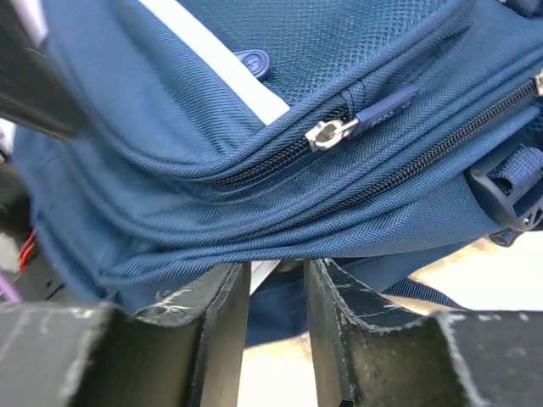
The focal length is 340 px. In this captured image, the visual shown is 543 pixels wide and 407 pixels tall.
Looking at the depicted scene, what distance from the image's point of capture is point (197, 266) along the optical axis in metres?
0.118

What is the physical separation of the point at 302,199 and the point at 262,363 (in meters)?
0.172

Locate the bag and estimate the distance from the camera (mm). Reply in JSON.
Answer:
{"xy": [254, 212], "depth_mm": 115}

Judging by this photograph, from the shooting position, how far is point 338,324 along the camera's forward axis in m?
0.070

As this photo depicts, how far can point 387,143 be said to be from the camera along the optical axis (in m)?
0.111

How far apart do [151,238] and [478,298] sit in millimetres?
205

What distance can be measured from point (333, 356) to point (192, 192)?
0.243 ft

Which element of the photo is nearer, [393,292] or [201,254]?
[201,254]

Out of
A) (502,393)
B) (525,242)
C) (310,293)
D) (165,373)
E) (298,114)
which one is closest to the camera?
(502,393)

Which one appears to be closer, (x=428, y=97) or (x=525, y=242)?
(x=428, y=97)

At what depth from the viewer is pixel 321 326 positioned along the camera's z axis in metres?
0.095

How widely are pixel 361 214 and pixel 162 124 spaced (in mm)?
79

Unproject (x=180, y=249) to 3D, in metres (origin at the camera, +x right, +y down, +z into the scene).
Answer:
(-0.036, 0.015, 0.123)

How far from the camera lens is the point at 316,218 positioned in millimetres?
118

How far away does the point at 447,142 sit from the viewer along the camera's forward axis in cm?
11.3

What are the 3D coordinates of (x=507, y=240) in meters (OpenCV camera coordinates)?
(0.146, 0.020, 0.211)

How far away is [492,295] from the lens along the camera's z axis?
0.213 metres

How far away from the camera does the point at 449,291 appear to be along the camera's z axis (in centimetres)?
22.1
